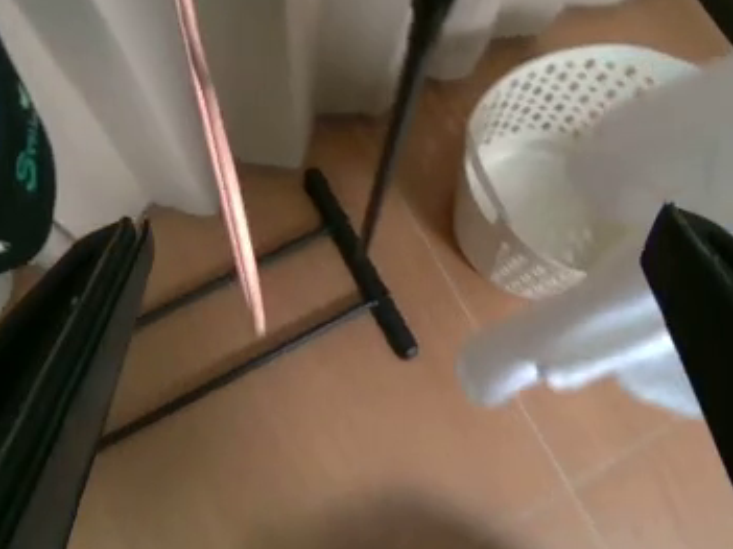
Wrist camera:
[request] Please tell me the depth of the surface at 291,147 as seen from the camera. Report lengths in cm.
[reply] Looks like 120.5 cm.
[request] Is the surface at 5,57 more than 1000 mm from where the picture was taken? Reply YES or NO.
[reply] NO
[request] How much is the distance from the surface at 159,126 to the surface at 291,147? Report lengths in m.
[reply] The distance is about 0.335 m.
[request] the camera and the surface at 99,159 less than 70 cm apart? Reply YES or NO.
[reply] NO
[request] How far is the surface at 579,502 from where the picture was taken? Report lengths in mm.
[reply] Maybe 1195 mm.
